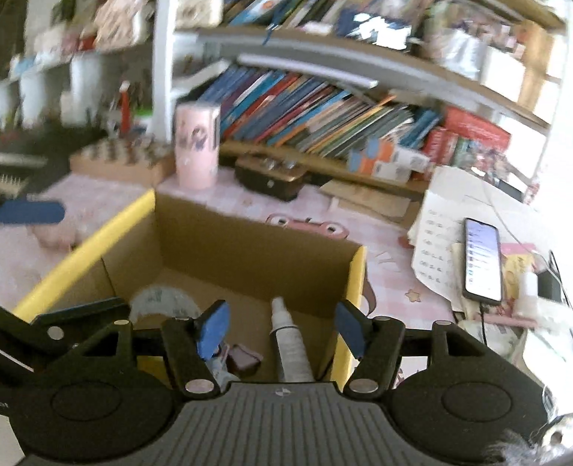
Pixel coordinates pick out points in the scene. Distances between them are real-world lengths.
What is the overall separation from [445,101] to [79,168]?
0.973 metres

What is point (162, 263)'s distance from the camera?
1.137 feet

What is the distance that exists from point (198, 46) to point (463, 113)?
0.761 metres

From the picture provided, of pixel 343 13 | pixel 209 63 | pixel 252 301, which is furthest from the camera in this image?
pixel 209 63

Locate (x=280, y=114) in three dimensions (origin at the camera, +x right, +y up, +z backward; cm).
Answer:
(-1.3, 28.5, -62.9)

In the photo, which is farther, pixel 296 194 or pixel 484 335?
pixel 296 194

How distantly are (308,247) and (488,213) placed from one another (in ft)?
1.304

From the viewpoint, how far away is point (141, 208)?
0.274 m

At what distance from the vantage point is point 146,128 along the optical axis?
67.5 centimetres

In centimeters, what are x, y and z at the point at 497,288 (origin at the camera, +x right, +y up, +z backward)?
(32.9, -8.3, -33.6)

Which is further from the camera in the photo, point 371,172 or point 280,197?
point 371,172

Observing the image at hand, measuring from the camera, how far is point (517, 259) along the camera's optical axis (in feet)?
1.196

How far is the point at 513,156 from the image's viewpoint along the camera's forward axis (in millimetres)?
557

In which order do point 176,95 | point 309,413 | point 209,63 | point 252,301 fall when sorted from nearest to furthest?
point 309,413 → point 252,301 → point 176,95 → point 209,63

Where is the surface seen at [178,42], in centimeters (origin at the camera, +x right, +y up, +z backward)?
(-25.6, 46.1, -52.0)

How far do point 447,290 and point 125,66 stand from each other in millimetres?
1181

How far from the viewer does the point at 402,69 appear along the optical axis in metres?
0.540

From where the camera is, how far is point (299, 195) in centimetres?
56.5

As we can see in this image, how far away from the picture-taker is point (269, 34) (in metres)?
0.453

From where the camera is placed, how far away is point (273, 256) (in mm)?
286

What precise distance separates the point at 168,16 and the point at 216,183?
413 millimetres

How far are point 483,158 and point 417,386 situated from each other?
0.682 meters
